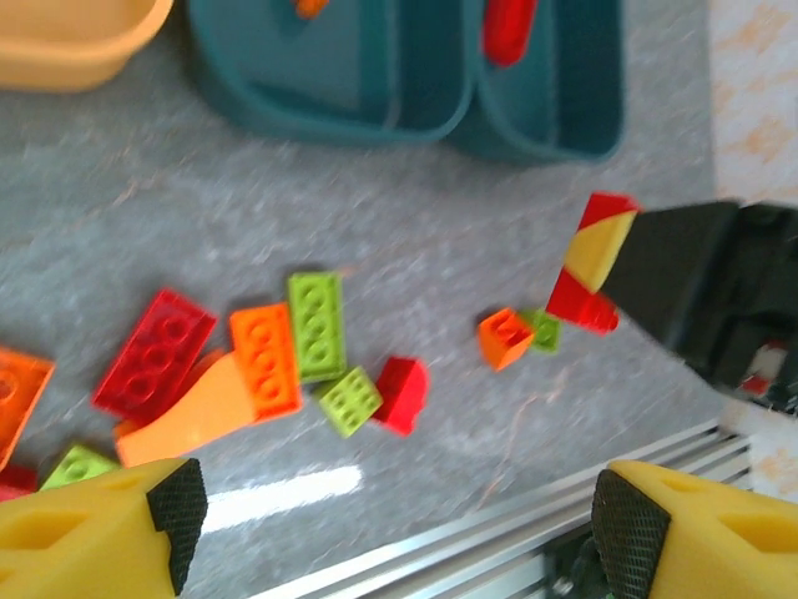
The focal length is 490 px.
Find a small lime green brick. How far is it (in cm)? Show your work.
Location: (544, 336)
Edges: (536, 309), (553, 354)
Size in pixels = sqrt((553 - 536)**2 + (354 - 309)**2) = 48 px
Physical size ~ 4.1 cm
Distance = focal length * physical size / size in pixels = 490 * 4.1 / 48 = 41.9 cm
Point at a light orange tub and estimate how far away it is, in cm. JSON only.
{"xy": [87, 30], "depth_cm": 24.2}
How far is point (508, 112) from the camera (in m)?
0.406
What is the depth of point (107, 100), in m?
0.250
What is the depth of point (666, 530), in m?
0.071
